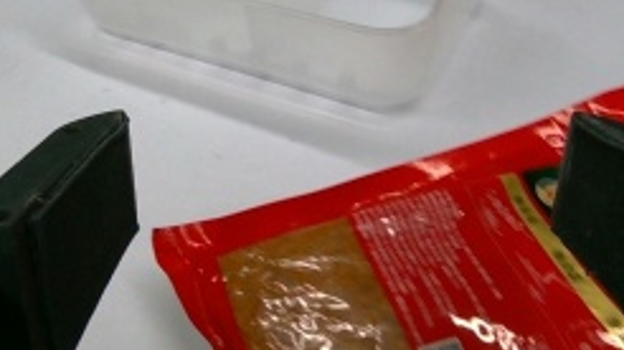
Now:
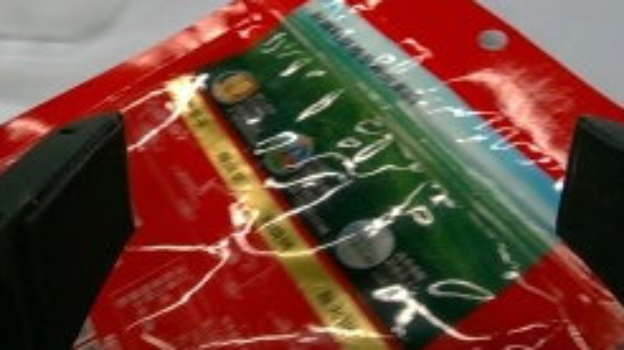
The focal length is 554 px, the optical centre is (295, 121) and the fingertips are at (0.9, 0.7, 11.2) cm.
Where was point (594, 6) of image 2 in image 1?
out of view
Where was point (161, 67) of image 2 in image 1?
[490, 161]
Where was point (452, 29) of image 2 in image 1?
out of view
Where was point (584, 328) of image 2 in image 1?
out of view
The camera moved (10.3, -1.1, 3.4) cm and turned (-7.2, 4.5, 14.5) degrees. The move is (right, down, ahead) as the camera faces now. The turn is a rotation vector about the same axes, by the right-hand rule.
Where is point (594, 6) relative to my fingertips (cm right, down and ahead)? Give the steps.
Match in image 1: out of view, so can't triangulate
Depth by eye ≈ 18.0 cm
Right of the camera = (x - centre x) × depth / focal length = (594 - 295) × 18.0 / 554 = 9.7 cm
Down from the camera = (y - centre y) × depth / focal length = (6 - 121) × 18.0 / 554 = -3.7 cm
Offset = (right, down, depth) - fingertips = (9.7, -3.7, 18.0) - (0.9, 0.7, 11.2) = (8.8, -4.4, 6.8) cm
Between the fingers? no
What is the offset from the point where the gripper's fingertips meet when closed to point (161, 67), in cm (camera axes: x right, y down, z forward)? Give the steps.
Match in image 1: (490, 161)
Lens distortion: small
With the camera's turn undone = (490, 161) rotated by (7.2, -4.5, -14.5) degrees = (438, 48)
Parallax in x = 438 - 161 = 277 px
Pixels from centre = 438 - 295 = 143 px
Depth = (focal length × move right - pixels from centre × move ahead) / parallax = (554 × 10.3 - 143 × 3.4) / 277 = (5706.2 - 486.2) / 277 = 5220 / 277 = 18.8 cm
Right of the camera = (x - centre x) × depth / focal length = (161 - 295) × 18.8 / 554 = -4.5 cm
Down from the camera = (y - centre y) × depth / focal length = (67 - 121) × 18.8 / 554 = -1.8 cm
Offset = (right, down, depth) - fingertips = (-4.5, -1.8, 18.8) - (0.9, 0.7, 11.2) = (-5.4, -2.5, 7.6) cm
Between the fingers? no
